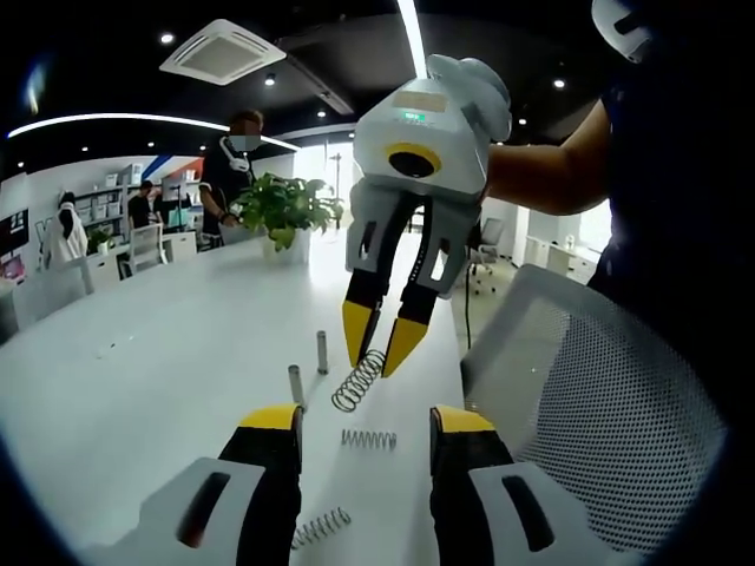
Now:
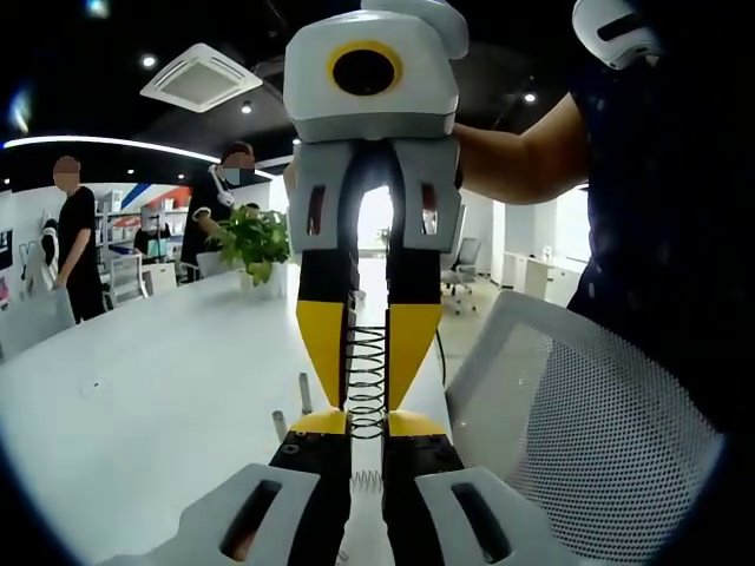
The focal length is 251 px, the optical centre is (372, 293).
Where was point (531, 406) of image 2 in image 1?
[545, 380]
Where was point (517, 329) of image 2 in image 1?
[536, 303]
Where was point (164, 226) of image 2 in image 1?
[185, 197]
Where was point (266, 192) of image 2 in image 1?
[290, 162]
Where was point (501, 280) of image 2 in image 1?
[522, 263]
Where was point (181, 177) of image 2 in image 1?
[202, 148]
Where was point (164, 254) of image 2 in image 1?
[185, 223]
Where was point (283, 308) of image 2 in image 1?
[305, 273]
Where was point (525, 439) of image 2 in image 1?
[536, 413]
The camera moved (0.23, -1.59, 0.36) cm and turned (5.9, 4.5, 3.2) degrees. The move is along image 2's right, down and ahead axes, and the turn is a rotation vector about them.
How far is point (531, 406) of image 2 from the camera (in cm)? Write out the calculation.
In image 1: (545, 380)
Lens distortion: too large to triangulate
Depth: about 19.8 cm
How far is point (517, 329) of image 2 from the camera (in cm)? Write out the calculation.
In image 1: (536, 303)
Lens distortion: too large to triangulate
Depth: about 26.1 cm
